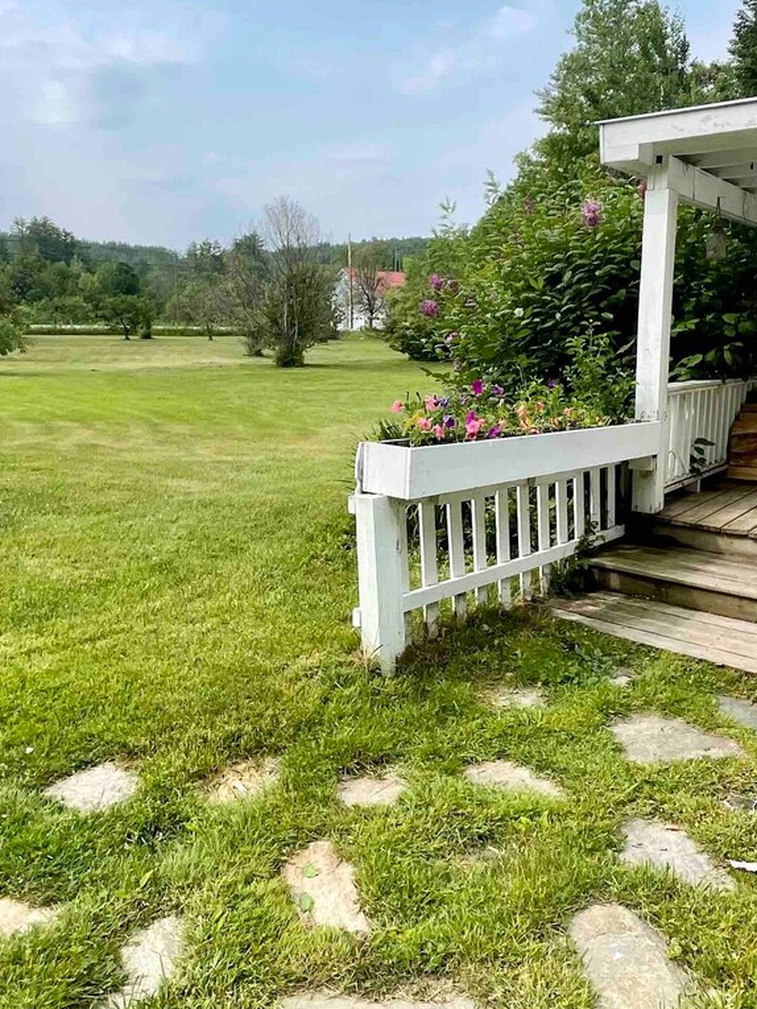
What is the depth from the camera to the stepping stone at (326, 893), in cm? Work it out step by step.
Opposite edges: (319, 840), (359, 936)
Real span parallel to the image plane ≈ 26.8 cm
Span in pixels = √((359 − 319)² + (936 − 840)²) = 104 px
Focal length ≈ 810 px
Distance = focal length × real span / span in pixels = 810 × 26.8 / 104 = 208.7 cm
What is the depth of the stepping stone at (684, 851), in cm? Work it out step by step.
Opposite edges: (622, 850), (734, 886)
Real span parallel to the image plane ≈ 32.8 cm
Span in pixels = √((734 − 622)² + (886 − 850)²) = 118 px
Distance = focal length × real span / span in pixels = 810 × 32.8 / 118 = 225.2 cm
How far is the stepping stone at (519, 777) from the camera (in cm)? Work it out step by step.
Opposite edges: (464, 774), (560, 787)
Real span parallel to the image plane ≈ 31.6 cm
Span in pixels = √((560 − 464)² + (787 − 774)²) = 97 px
Distance = focal length × real span / span in pixels = 810 × 31.6 / 97 = 263.9 cm
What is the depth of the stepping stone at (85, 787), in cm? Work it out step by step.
Opposite edges: (50, 801), (135, 771)
Real span parallel to the image plane ≈ 28.1 cm
Span in pixels = √((135 − 50)² + (801 − 771)²) = 90 px
Distance = focal length × real span / span in pixels = 810 × 28.1 / 90 = 252.9 cm
